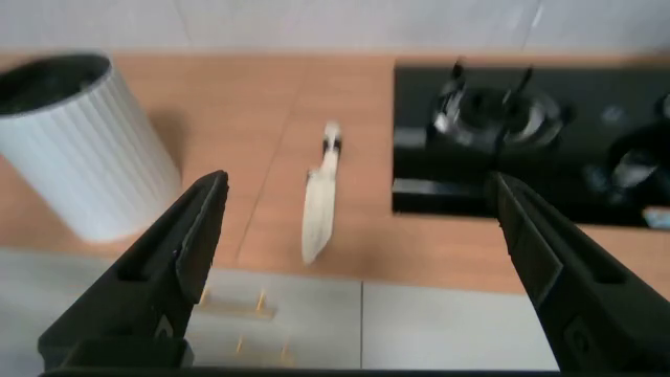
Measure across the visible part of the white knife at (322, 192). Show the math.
True size ~ 4.4 cm
Edge pixels: (305, 191), (334, 194)
Apparent size = sqrt((334 - 305)**2 + (194 - 191)**2) = 29 px
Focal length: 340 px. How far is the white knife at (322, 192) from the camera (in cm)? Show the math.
Distance from the camera = focal length * true size / apparent size = 340 * 4.4 / 29 = 51.6 cm
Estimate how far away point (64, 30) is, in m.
0.830
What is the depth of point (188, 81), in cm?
73.6
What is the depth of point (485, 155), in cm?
55.3
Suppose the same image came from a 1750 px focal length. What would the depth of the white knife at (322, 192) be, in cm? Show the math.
Distance from the camera = focal length * true size / apparent size = 1750 * 4.4 / 29 = 265.5 cm
